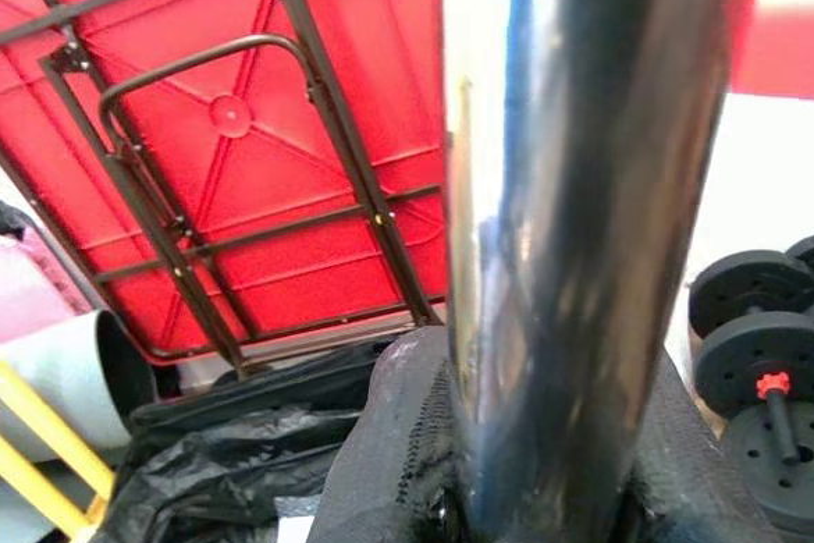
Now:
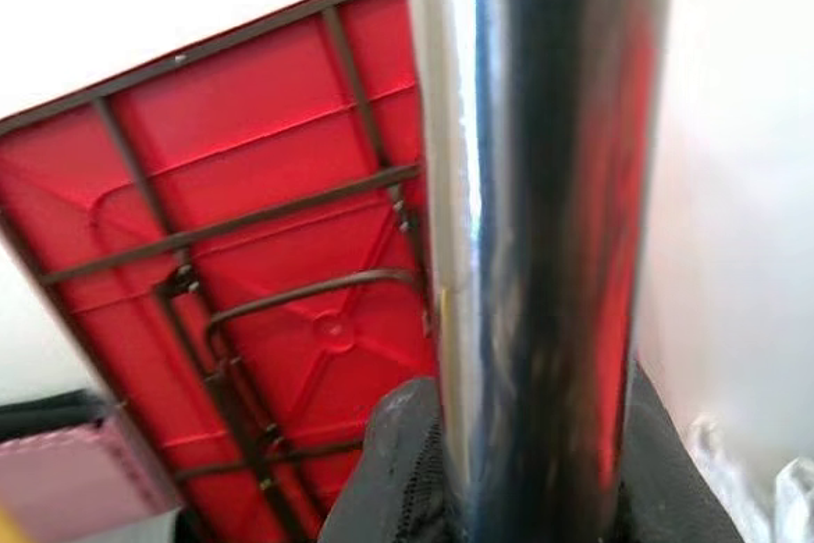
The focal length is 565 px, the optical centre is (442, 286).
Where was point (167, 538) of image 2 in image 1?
[90, 327]
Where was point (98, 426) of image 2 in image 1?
[19, 235]
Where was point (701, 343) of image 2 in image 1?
hidden
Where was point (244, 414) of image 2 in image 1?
[149, 199]
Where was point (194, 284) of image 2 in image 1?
[84, 63]
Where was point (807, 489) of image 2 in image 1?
hidden
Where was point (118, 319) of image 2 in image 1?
[16, 109]
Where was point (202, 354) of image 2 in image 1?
[99, 134]
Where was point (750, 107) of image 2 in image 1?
out of view
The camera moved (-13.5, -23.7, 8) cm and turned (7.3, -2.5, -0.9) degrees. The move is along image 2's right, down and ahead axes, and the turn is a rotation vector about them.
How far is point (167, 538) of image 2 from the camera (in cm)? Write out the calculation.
Match in image 1: (90, 327)
Lens distortion: small
Corrected for the turn = (90, 327) rotated by (-7.3, 2.5, 0.9) degrees = (117, 393)
Shift in y = 393 - 538 = -145 px
Pixels from centre = 393 - 286 = 107 px
Depth = (focal length * move down - pixels from centre * move ahead) / shift = (565 * (-23.7) - 107 * 8) / (-145) = (-13390.5 - 856) / (-145) = -14246.5 / (-145) = 98.3 cm
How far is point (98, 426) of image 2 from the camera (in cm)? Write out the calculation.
Match in image 1: (19, 235)
Lens distortion: small
Corrected for the turn = (19, 235) rotated by (-7.3, 2.5, 0.9) degrees = (58, 301)
Shift in y = 301 - 426 = -125 px
Pixels from centre = 301 - 286 = 15 px
Depth = (focal length * move down - pixels from centre * move ahead) / shift = (565 * (-23.7) - 15 * 8) / (-125) = (-13390.5 - 120) / (-125) = -13510.5 / (-125) = 108.1 cm
